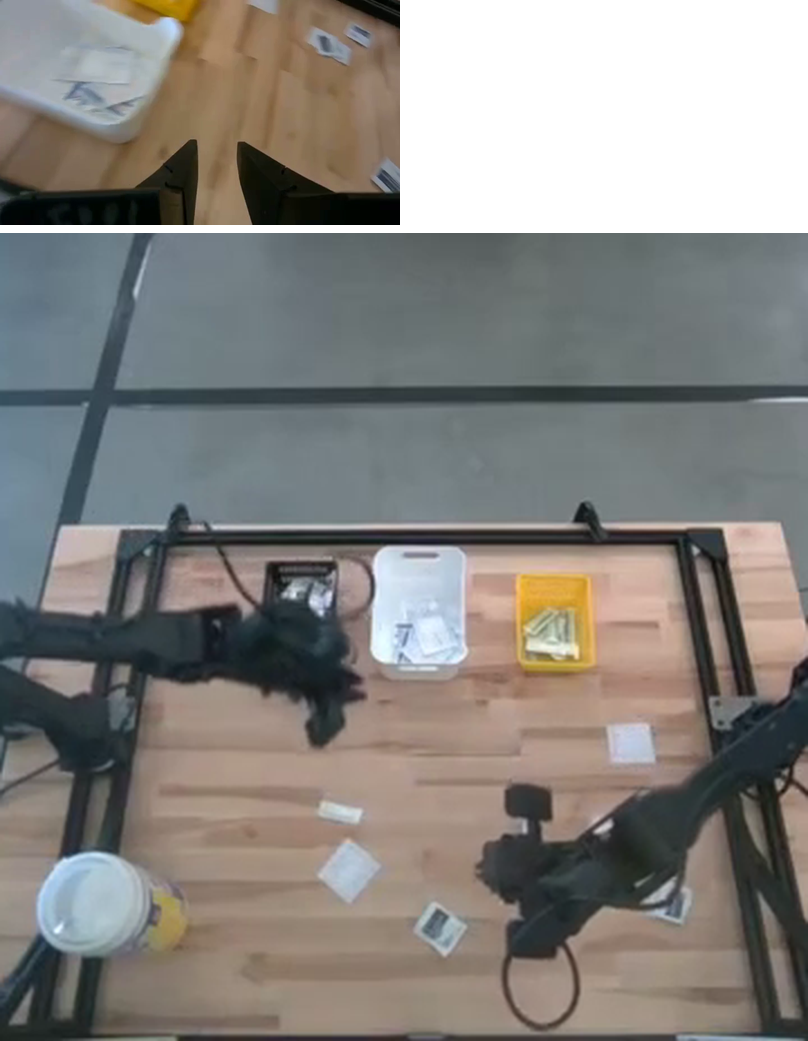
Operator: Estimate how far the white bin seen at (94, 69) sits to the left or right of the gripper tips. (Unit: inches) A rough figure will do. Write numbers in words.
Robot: six inches left
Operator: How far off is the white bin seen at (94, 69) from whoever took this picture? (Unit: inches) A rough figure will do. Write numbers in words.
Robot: ten inches
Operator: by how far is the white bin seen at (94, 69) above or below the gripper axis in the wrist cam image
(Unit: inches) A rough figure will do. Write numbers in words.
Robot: one inch up
